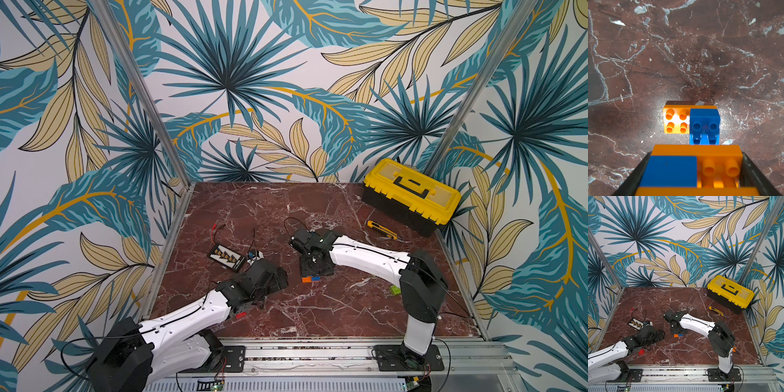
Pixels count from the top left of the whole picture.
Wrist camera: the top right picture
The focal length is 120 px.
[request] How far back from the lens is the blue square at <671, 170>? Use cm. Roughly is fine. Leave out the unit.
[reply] 8
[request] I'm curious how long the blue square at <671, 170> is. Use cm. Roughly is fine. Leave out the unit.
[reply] 3
